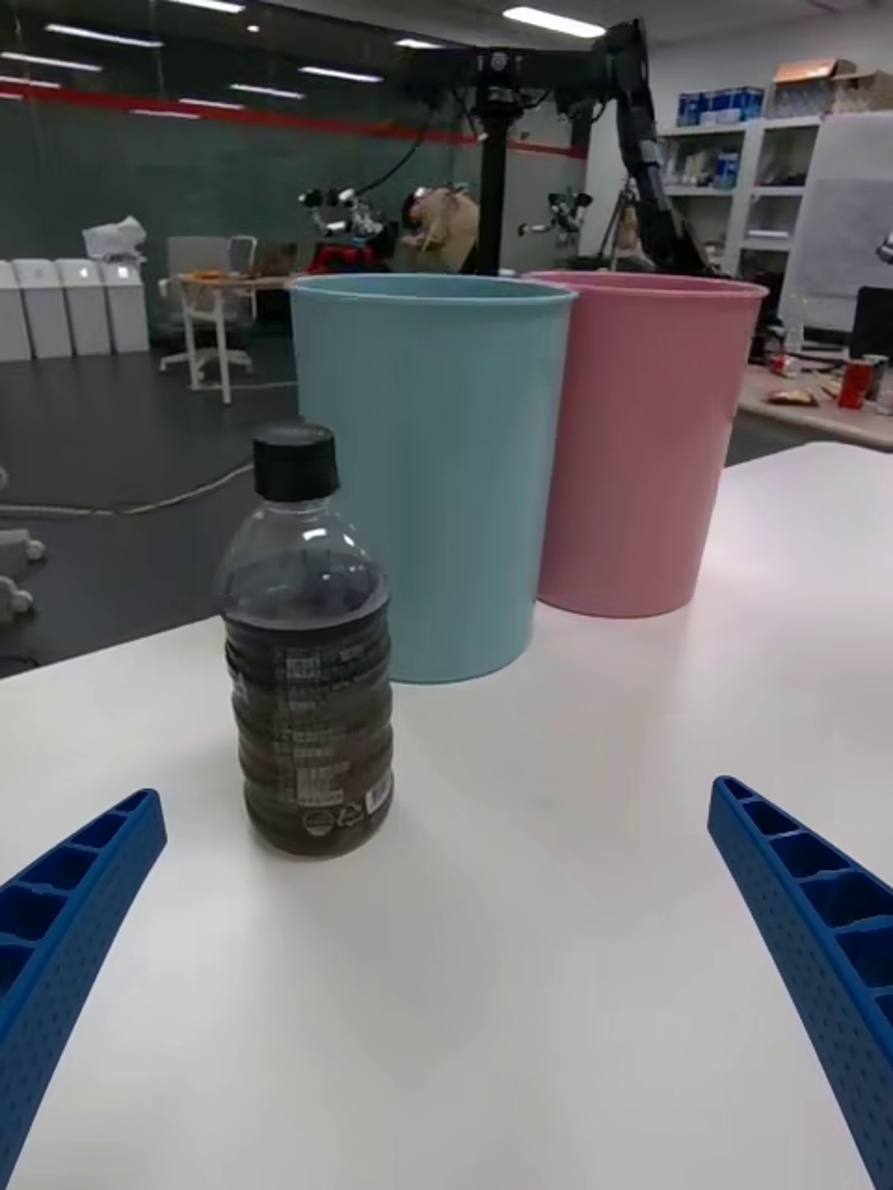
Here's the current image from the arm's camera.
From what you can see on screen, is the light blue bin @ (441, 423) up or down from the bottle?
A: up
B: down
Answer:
A
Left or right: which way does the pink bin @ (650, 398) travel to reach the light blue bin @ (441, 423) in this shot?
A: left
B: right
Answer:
A
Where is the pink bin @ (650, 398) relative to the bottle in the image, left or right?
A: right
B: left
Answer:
A
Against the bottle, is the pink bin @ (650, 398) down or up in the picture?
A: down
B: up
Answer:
B
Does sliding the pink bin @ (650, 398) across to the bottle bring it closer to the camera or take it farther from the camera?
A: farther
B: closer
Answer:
B
